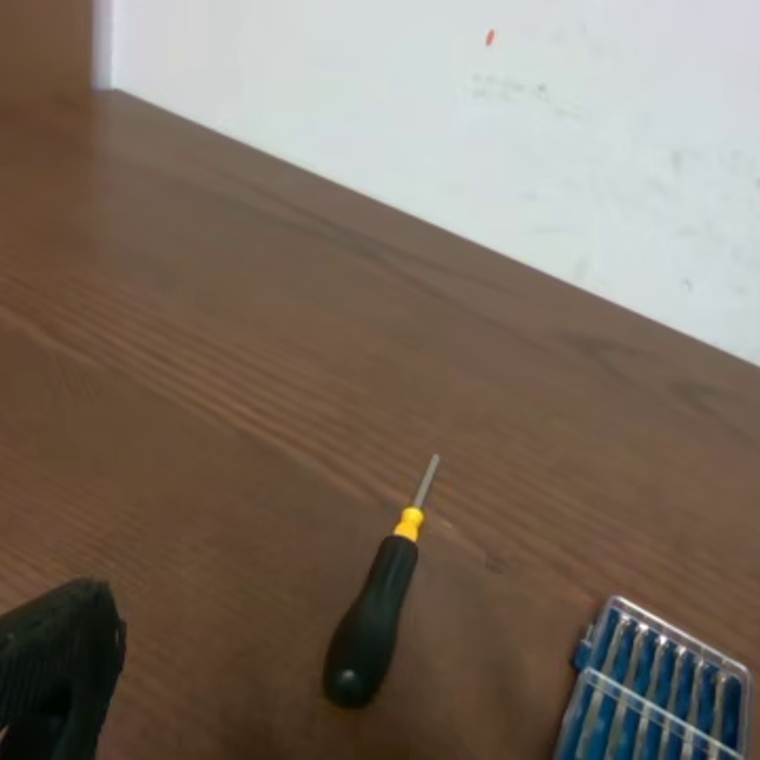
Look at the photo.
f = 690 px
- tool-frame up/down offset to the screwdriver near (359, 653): 0.128 m down
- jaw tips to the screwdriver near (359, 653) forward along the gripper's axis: 0.111 m
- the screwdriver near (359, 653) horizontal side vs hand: left
